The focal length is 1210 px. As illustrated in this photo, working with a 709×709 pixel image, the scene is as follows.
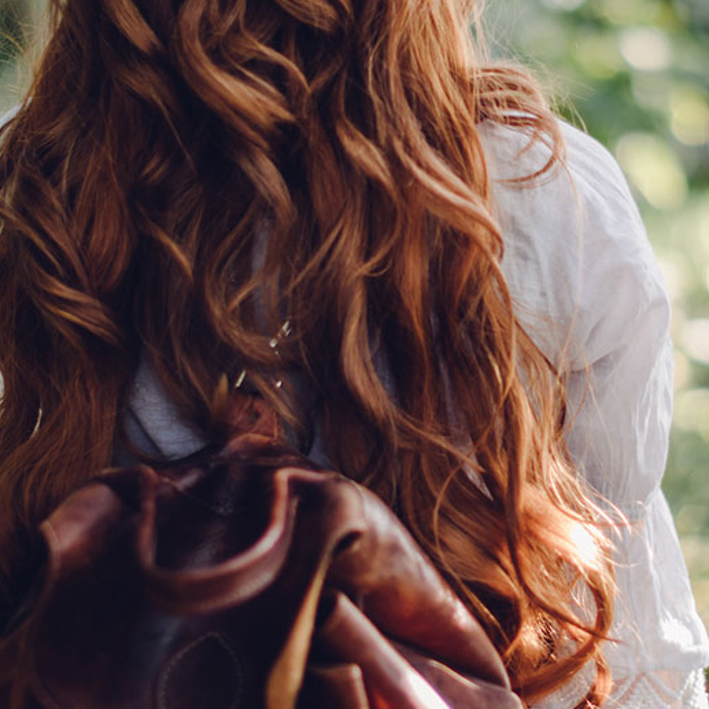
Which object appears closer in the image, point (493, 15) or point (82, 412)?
point (82, 412)

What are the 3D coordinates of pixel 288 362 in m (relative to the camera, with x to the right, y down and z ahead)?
(-0.05, 0.01, 1.00)

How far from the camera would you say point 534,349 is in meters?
1.04

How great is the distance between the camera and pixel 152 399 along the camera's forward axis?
1.05 meters

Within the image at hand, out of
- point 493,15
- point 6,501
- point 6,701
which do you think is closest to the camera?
point 6,701

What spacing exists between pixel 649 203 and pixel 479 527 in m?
2.75

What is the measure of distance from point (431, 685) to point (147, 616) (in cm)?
21

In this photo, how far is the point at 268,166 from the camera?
3.19 ft

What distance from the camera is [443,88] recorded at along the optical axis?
3.29 ft

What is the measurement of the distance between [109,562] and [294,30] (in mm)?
437

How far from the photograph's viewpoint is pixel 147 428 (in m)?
1.06

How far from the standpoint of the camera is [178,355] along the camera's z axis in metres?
1.00

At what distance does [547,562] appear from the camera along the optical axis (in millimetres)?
1046

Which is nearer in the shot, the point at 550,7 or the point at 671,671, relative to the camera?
the point at 671,671

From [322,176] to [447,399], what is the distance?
22cm

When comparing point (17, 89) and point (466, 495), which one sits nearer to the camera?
point (466, 495)

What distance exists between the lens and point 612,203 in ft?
3.41

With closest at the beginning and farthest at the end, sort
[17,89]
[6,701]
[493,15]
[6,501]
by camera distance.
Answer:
[6,701]
[6,501]
[17,89]
[493,15]

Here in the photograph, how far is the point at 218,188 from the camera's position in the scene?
1.01 meters

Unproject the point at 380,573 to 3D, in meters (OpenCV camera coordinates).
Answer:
(0.02, 0.15, 0.87)

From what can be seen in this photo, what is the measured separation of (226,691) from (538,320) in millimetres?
403

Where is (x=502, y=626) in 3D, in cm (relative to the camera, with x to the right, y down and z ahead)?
(13, 23, 105)

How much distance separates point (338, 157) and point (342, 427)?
0.22m
